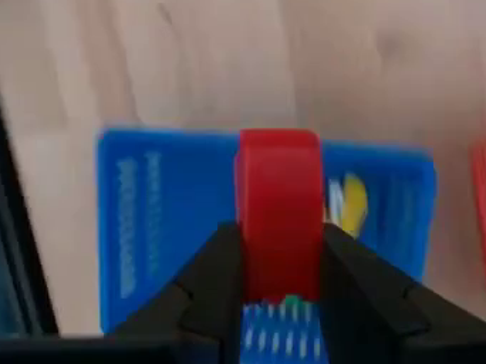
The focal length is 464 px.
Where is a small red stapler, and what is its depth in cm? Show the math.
Location: (280, 209)
Endpoints: (276, 129), (283, 300)
Span in pixels = √((283 − 276)² + (300 − 129)²) = 171 px
True span ≈ 3.6 cm
Distance from the camera = focal length × true span ÷ span in pixels = 464 × 3.6 ÷ 171 = 9.8 cm
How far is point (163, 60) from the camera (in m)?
0.261
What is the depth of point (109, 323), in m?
0.237
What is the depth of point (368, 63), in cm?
23.6
